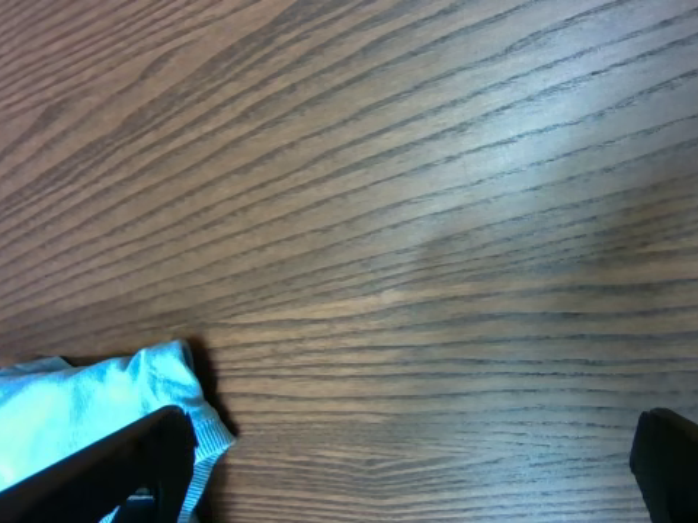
Measured sideways from the fingers, the position of the blue cloth seen at (37, 407) is 17 centimeters to the left.
Along the tool axis, the blue cloth seen at (37, 407) sits beyond the tool tip by 9 centimeters.
